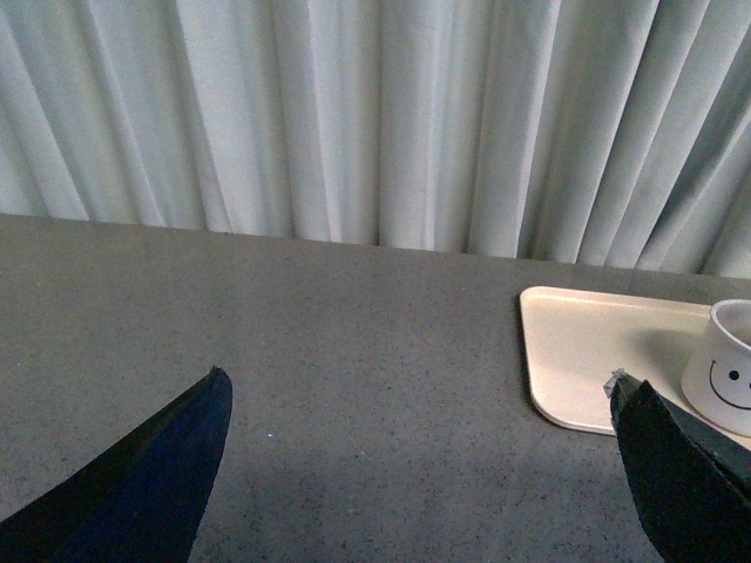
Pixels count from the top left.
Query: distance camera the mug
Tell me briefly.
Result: Depth: 0.400 meters.
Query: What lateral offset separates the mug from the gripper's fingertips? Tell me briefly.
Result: 0.286 meters right, roughly.
